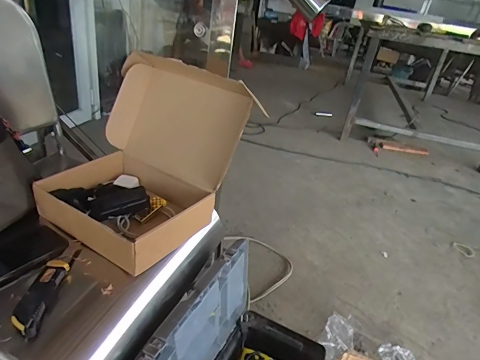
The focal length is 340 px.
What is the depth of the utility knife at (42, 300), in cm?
51.1
